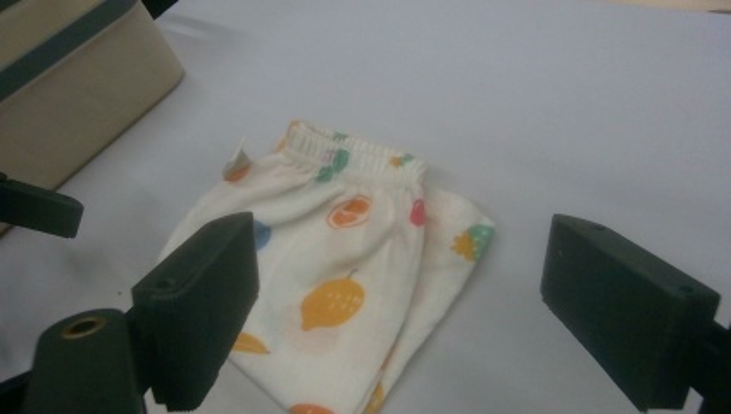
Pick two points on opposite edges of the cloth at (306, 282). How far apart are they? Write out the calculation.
Actual size ≈ 14.2 cm
Opposite edges: (239, 366), (409, 154)
Apparent size = √((409 − 239)² + (366 − 154)²) = 272 px
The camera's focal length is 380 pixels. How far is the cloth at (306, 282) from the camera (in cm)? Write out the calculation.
Depth = focal length × actual size ÷ apparent size = 380 × 14.2 ÷ 272 = 19.8 cm
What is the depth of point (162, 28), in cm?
45.0
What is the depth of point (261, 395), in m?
0.182
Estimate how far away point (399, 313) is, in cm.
17.7
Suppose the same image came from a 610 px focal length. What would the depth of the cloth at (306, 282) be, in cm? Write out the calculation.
Depth = focal length × actual size ÷ apparent size = 610 × 14.2 ÷ 272 = 31.8 cm
